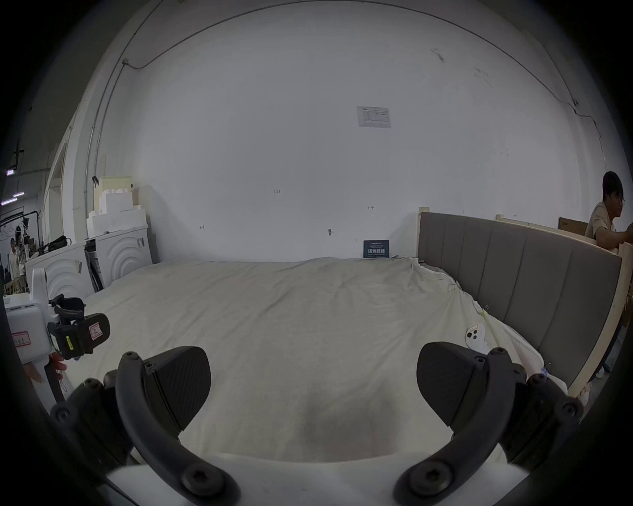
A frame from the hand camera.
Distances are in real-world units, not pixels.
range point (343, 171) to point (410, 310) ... 92.4 cm.
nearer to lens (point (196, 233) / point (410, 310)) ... Point (410, 310).
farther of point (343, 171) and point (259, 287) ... Point (343, 171).
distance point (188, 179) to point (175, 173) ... 18.4 cm.
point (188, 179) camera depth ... 119.2 cm.
